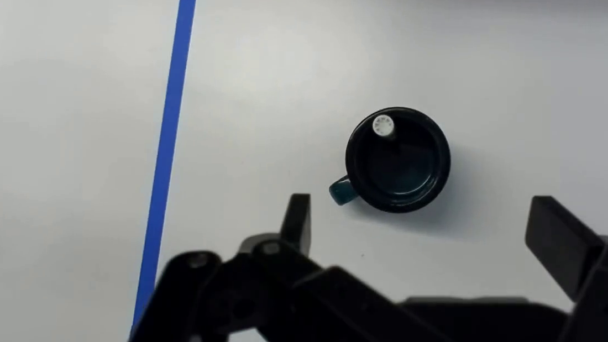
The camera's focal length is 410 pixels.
Prompt: will need to grip the cup at <398, 159>, how wide is it
Response: 10.1 centimeters

Prompt: For this image, determine the depth of the handle at <342, 193>.
Response: 41.8 centimeters

